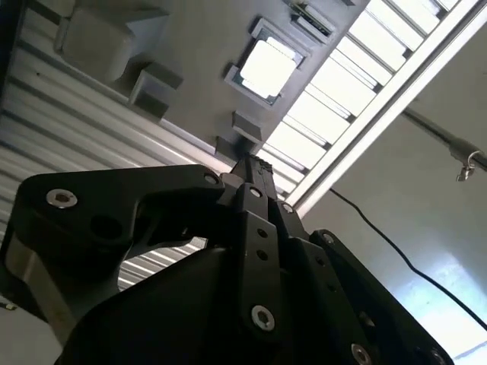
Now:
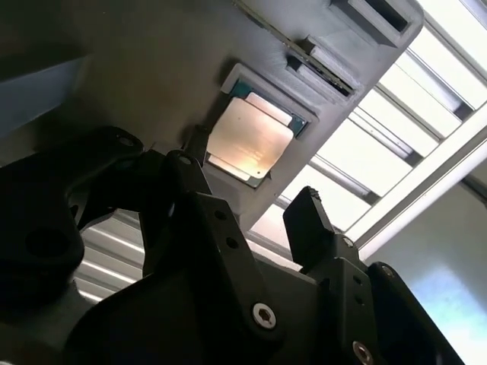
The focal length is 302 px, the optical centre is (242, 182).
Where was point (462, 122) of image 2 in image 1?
[406, 59]
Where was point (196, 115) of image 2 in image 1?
[234, 54]
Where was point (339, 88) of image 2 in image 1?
[323, 31]
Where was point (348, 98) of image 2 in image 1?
[329, 39]
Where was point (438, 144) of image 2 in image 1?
[391, 76]
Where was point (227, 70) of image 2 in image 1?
[255, 23]
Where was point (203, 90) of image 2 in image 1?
[239, 37]
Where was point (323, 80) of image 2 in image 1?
[312, 26]
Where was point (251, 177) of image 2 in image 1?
[269, 96]
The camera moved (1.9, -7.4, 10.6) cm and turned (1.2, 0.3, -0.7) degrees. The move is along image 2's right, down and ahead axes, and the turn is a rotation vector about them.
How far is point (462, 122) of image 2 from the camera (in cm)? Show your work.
In image 1: (406, 59)
Lens distortion: small
Corrected for the turn = (406, 59) rotated by (-1.2, -0.3, 0.7) degrees = (404, 69)
Shift in x = 404 − 462 = -58 px
Pixels from centre = 404 − 242 = 162 px
Depth = (focal length × move right − pixels from centre × move ahead) / shift = (302 × 1.9 − 162 × 10.6) / (-58) = (573.8 − 1717.2) / (-58) = -1143.4 / (-58) = 19.7 cm
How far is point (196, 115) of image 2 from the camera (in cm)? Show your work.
In image 1: (234, 54)
Lens distortion: small
Corrected for the turn = (234, 54) rotated by (-1.2, -0.3, 0.7) degrees = (234, 61)
Shift in y = 61 − 115 = -54 px
Pixels from centre = 61 − 182 = -121 px
Depth = (focal length × move down − pixels from centre × move ahead) / shift = (302 × (-7.4) − (-121) × 10.6) / (-54) = (-2234.8 − (-1282.6)) / (-54) = -952.2 / (-54) = 17.6 cm
